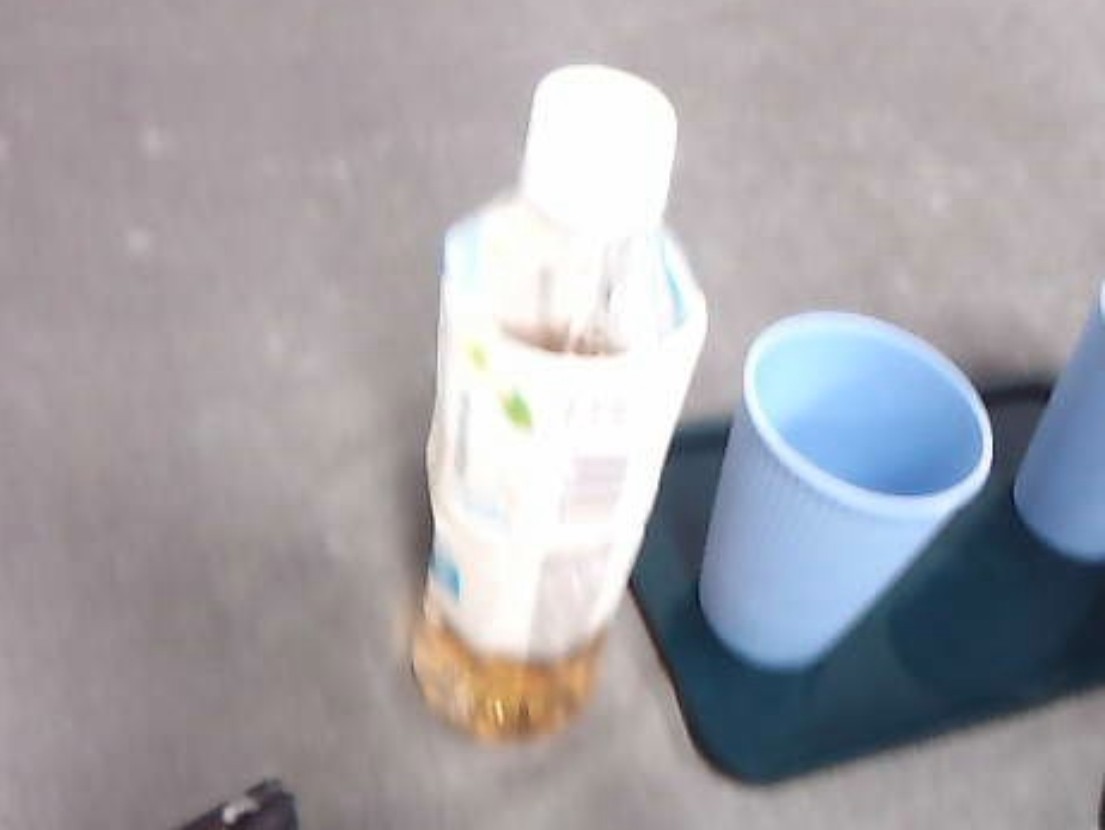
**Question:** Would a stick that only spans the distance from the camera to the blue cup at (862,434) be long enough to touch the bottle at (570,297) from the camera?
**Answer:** Yes.

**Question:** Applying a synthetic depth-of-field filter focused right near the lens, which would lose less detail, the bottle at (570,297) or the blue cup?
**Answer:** The bottle.

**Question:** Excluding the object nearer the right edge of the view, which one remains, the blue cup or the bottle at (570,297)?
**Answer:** The bottle.

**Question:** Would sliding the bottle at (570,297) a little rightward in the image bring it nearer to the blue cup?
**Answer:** Yes.

